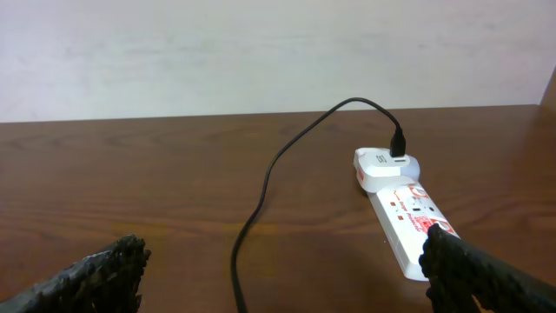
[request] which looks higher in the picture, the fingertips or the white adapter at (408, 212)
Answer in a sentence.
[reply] The white adapter at (408, 212) is higher in the picture.
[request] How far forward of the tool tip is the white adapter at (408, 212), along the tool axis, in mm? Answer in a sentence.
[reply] The gripper's remaining advance to be level with the white adapter at (408, 212) is 180 mm.
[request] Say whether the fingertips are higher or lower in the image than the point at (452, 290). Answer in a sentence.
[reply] The fingertips are higher in the image.
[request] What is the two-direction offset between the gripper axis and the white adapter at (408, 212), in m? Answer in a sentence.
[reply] In gripper coordinates, pointing the fingers straight at the white adapter at (408, 212) calls for a shift of 0.143 m to the right and 0.112 m down.
